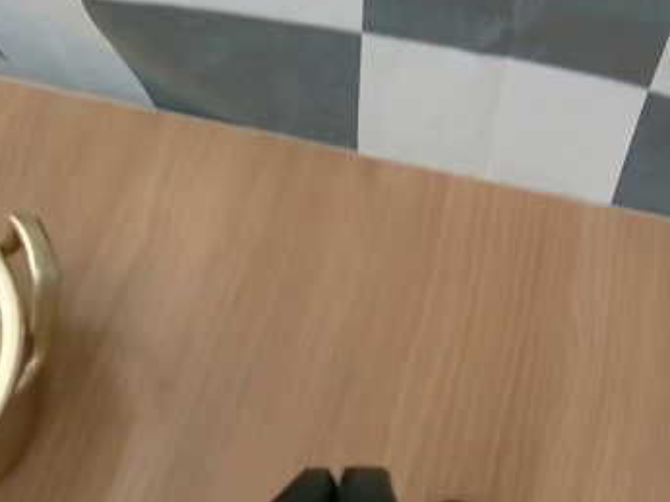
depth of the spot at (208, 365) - 41.2 cm
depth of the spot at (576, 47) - 37.2 cm
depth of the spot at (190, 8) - 43.4 cm
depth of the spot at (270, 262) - 43.7 cm
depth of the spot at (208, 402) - 40.2 cm
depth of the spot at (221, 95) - 47.4 cm
